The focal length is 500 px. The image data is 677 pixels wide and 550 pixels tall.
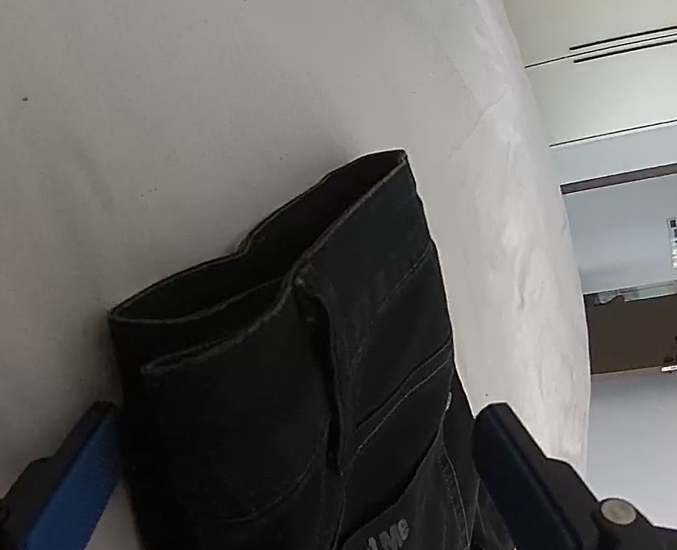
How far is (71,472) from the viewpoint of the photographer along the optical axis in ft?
0.261

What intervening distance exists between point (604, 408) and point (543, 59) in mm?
1713

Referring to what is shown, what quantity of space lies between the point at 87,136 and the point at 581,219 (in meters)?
3.454

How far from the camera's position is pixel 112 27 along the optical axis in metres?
0.132

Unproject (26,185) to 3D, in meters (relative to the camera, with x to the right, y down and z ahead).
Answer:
(-0.075, -0.022, 0.103)

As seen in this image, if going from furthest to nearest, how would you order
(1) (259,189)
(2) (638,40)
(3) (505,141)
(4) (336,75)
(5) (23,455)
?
(2) (638,40) → (3) (505,141) → (4) (336,75) → (1) (259,189) → (5) (23,455)

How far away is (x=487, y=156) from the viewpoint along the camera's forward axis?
1.871ft

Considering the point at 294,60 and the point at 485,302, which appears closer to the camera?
the point at 294,60

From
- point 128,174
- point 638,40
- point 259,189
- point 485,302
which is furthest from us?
point 638,40

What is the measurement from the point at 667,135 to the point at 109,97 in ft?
9.191

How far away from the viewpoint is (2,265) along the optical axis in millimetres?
97

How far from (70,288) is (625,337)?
2.797m

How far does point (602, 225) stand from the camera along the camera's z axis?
3.081 metres

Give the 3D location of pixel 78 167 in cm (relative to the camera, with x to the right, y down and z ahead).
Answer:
(-6.9, -2.9, 11.8)

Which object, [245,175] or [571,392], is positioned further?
[571,392]

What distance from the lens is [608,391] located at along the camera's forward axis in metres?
2.287

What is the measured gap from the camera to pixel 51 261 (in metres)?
0.109

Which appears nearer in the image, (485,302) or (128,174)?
(128,174)

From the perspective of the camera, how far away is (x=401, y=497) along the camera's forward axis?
0.208 m

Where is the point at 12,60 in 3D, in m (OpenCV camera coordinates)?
(-0.082, -0.056, 0.100)

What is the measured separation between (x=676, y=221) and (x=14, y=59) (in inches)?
152.70

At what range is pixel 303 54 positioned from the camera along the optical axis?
0.777 feet

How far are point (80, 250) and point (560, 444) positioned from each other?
87.2 centimetres
